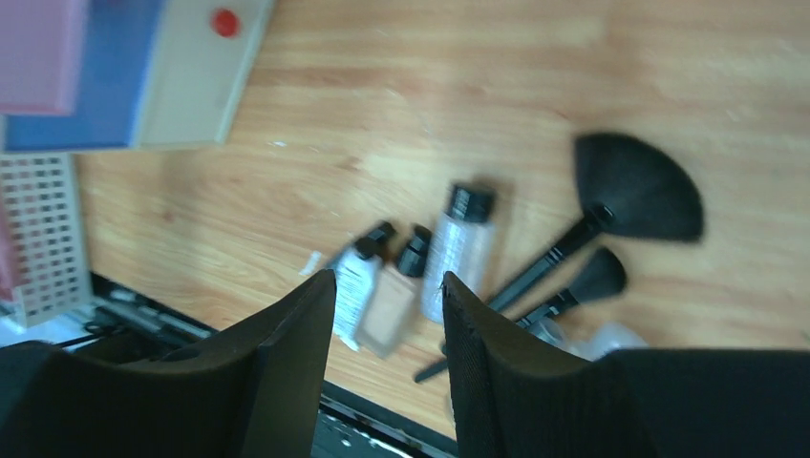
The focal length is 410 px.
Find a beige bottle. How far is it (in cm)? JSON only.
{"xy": [389, 314], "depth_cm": 29.1}
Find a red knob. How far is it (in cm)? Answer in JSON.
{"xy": [226, 24], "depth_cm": 30.2}
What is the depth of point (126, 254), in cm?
51.9
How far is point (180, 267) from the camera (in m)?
0.465
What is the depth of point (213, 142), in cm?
37.7
